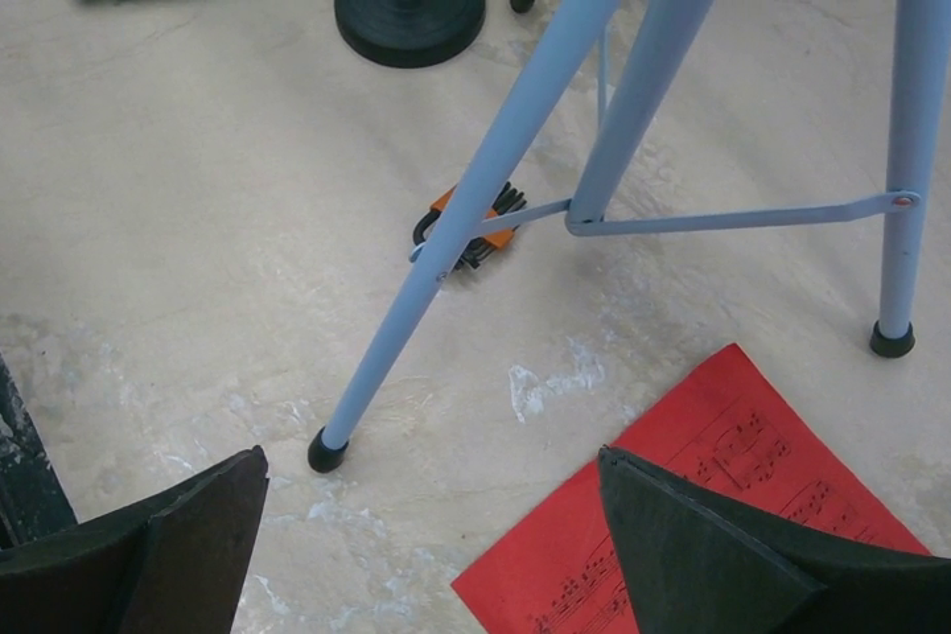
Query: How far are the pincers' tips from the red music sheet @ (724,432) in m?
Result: roughly 0.239 metres
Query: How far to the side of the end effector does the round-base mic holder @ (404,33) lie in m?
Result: 0.018 metres to the left
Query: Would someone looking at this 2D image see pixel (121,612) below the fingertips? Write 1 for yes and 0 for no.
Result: 1
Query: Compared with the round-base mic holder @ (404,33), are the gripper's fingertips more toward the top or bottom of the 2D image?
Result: bottom
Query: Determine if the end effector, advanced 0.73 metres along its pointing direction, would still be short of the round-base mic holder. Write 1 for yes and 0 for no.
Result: 0
